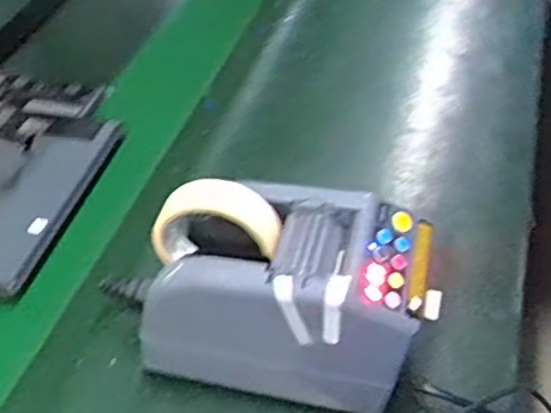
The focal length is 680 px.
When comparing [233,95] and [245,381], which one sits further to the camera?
[233,95]

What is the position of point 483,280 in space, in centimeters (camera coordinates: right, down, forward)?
(19.0, 6.7, 61.4)

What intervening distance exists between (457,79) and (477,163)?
19.9 centimetres

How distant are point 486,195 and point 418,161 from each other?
0.080 m

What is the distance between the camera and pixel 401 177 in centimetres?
71.8

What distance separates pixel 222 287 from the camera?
46.4 centimetres

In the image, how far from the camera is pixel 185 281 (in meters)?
0.479

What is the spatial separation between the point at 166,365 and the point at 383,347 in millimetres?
184

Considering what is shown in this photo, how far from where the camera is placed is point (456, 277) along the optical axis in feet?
2.027

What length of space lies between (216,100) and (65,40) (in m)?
0.662

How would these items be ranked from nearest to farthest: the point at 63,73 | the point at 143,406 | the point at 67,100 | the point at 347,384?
the point at 347,384
the point at 143,406
the point at 67,100
the point at 63,73

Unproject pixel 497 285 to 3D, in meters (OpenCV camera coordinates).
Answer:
(0.201, 0.071, 0.609)

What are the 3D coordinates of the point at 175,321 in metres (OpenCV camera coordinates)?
(-0.073, 0.084, 0.499)

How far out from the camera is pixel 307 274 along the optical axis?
46.3cm

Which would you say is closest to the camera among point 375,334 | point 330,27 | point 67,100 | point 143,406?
point 375,334

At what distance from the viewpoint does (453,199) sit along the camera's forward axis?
697 millimetres

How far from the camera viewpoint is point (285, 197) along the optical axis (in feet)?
1.685

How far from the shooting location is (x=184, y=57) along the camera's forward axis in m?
1.309

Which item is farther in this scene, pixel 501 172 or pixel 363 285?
pixel 501 172

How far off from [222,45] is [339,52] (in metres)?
0.343

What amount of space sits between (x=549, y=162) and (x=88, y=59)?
92.9 centimetres

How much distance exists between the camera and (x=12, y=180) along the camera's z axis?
0.772 m

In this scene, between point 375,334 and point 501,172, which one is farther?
point 501,172
